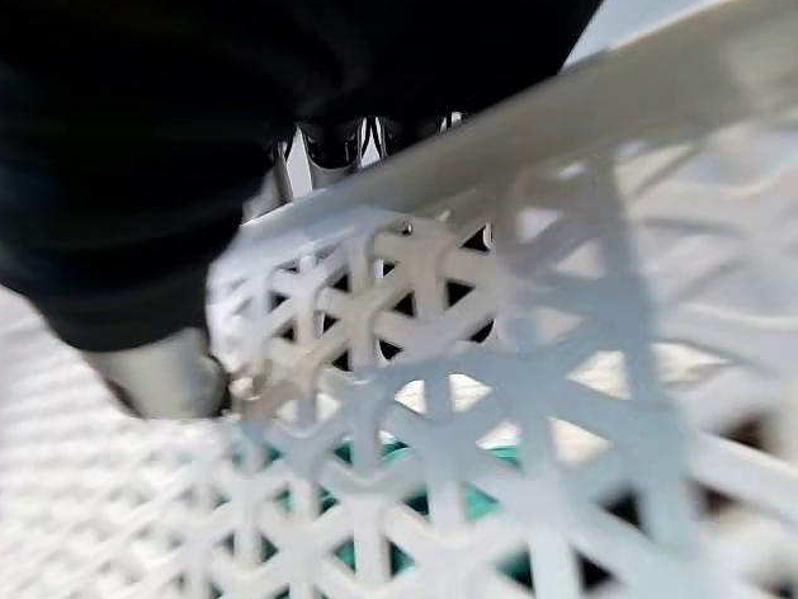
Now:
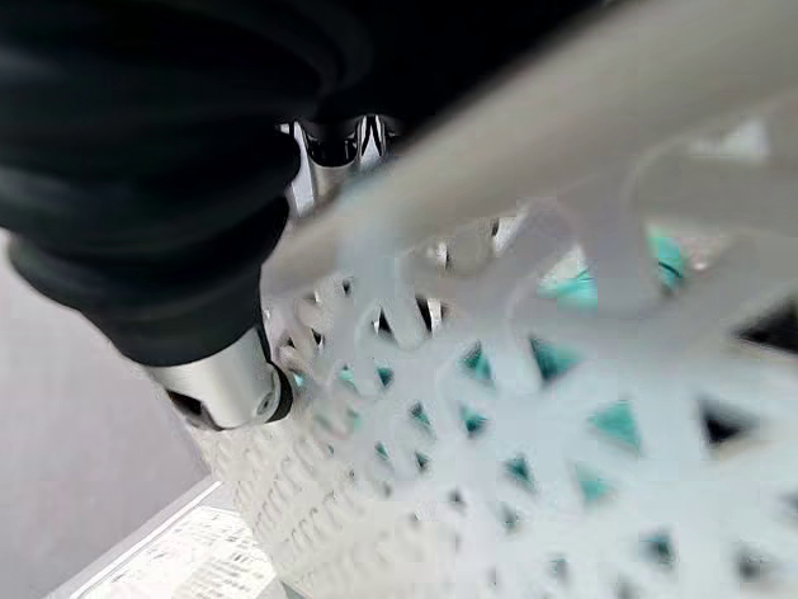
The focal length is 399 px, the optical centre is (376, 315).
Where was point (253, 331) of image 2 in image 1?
on the gripper
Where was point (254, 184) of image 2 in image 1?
on the gripper
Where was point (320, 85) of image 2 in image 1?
on the gripper
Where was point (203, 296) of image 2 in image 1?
on the gripper
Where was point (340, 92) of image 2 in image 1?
on the gripper
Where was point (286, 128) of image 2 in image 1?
on the gripper
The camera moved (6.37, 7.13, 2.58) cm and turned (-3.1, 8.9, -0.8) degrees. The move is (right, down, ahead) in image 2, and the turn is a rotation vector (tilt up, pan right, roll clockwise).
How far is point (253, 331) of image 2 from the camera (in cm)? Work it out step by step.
Same point in image 1: it moves with the camera, so can't triangulate
Estimated depth ≈ 9.7 cm
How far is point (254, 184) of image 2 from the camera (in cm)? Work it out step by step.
Same point in image 1: it moves with the camera, so can't triangulate
Estimated depth ≈ 7.3 cm
